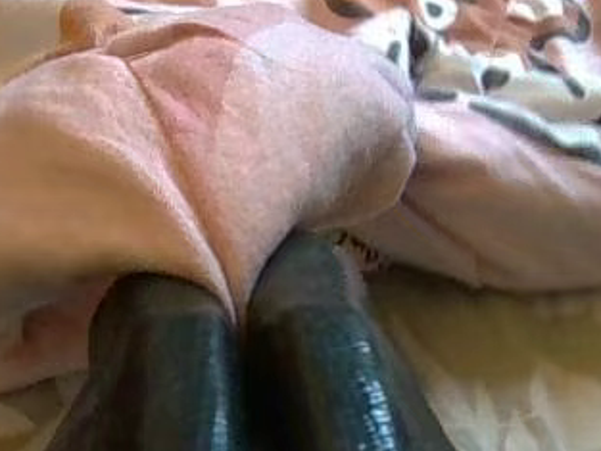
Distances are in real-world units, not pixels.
1. Now find how far the point at [260, 141] is from the point at [456, 315]. Reply in plain English.
The estimated distance from the point at [260, 141] to the point at [456, 315] is 0.30 metres.
2. What's the spatial distance between the point at [594, 0] and the point at [542, 409]? Reply in plain English.
A straight line from the point at [594, 0] to the point at [542, 409] would be 0.36 metres long.
3. Going by depth from the camera, is the point at [542, 409] the nearer one relative to the point at [594, 0]? Return a boolean.
true
4. Does the camera see the point at [477, 296] at a greater distance than the point at [335, 338]? Return a boolean.
true
5. How far is the point at [477, 296] to the point at [335, 338]? Reply in plain English.
The point at [477, 296] and the point at [335, 338] sit about 0.33 metres from each other.
6. The point at [260, 141] closer than the point at [496, 417]? Return a boolean.
true
